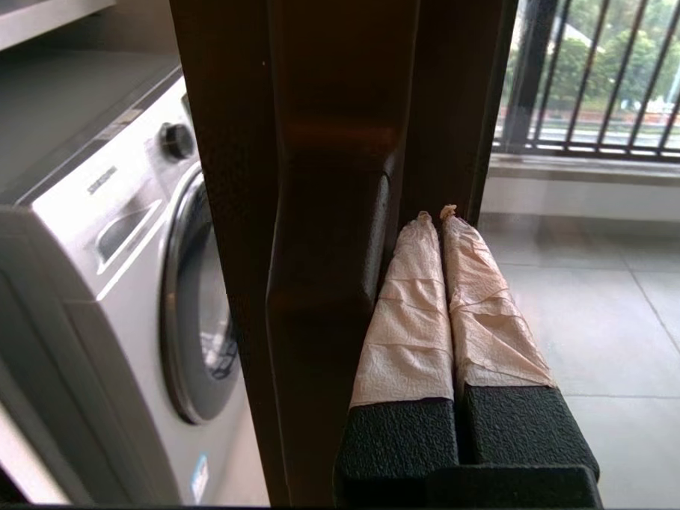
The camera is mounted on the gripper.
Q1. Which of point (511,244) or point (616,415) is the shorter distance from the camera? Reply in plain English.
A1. That would be point (616,415).

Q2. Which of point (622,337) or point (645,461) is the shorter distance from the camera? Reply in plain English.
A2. That would be point (645,461).

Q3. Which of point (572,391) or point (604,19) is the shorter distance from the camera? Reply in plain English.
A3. That would be point (572,391).

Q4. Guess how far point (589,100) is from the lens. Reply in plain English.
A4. Close to 1.93 meters.

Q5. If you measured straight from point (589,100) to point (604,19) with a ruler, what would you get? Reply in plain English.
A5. 0.33 meters or so.

